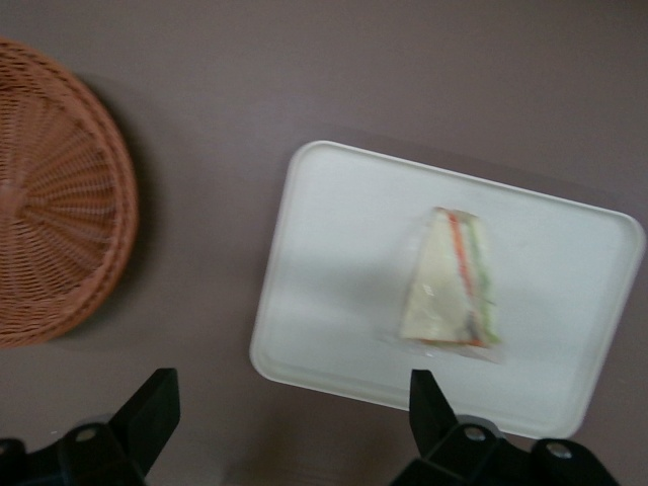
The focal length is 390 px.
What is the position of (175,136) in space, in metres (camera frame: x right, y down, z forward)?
(-0.156, -0.116, 0.404)

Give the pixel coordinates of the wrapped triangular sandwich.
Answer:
(452, 284)

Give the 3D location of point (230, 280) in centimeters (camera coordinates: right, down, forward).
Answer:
(-10.4, 3.5, 42.6)

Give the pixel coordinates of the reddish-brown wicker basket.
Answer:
(52, 191)

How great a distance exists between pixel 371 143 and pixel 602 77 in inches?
9.43

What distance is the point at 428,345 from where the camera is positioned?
16.94 inches

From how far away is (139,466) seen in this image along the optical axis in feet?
0.378

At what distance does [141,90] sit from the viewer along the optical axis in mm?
398

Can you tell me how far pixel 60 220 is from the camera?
0.407 m

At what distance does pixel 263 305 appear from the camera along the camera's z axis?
42.5 cm

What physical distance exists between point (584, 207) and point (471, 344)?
0.186 m

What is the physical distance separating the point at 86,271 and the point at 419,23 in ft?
1.401

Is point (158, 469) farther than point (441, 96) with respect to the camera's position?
Yes

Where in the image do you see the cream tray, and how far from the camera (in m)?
[334, 263], 0.419 m

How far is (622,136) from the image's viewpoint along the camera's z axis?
0.398m

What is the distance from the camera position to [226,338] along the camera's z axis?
436 millimetres

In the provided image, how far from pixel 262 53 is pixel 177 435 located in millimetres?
433

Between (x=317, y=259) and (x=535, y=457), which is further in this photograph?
(x=317, y=259)

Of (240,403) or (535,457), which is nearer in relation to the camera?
(535,457)

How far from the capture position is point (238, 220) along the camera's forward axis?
1.365 feet
